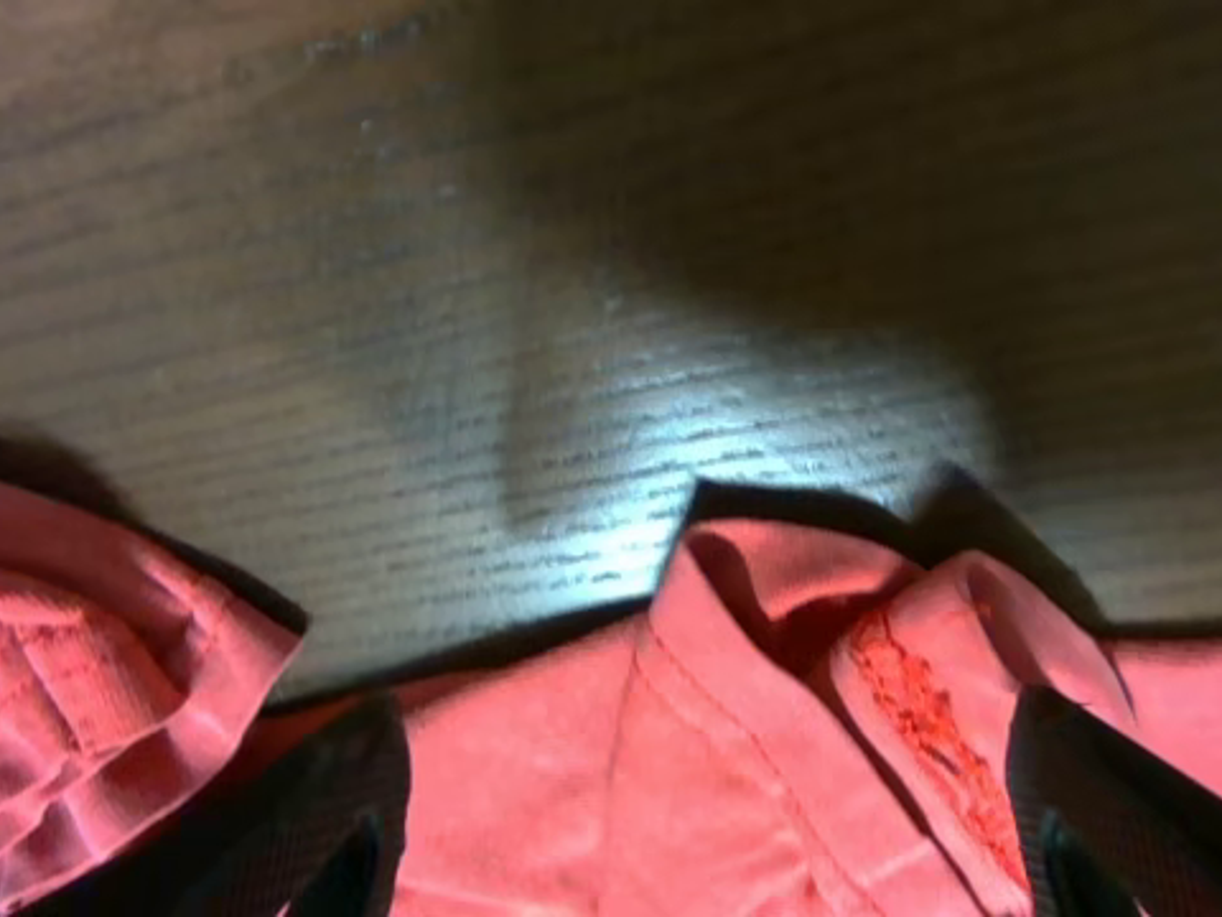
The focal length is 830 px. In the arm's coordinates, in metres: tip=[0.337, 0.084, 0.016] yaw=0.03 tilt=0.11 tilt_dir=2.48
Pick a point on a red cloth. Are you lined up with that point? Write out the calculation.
Red cloth: pixel (90, 666)
Spot straight below the gripper: (714, 661)
Gap right in the picture ≈ -0.091 m
Gap up in the picture ≈ -0.004 m
Picture right, in the arm's axes = (cos(yaw), sin(yaw)) = (cos(0.03), sin(0.03)) = (1.000, 0.030)
Picture up, in the arm's axes = (-sin(yaw), cos(yaw)) = (-0.030, 1.000)
Move = gap right × picture right + gap up × picture up = -0.091 × (1.000, 0.030) + (-0.004) × (-0.030, 1.000) = (-0.091, -0.007) m
New position = tip + move = (0.337, 0.084) + (-0.091, -0.007) = (0.246, 0.077) m
Length of the move = √((-0.091)² + (-0.007)²) = 0.091 m
Lined up (within 0.02 m)? 0.091 ≥ 0.02, so no
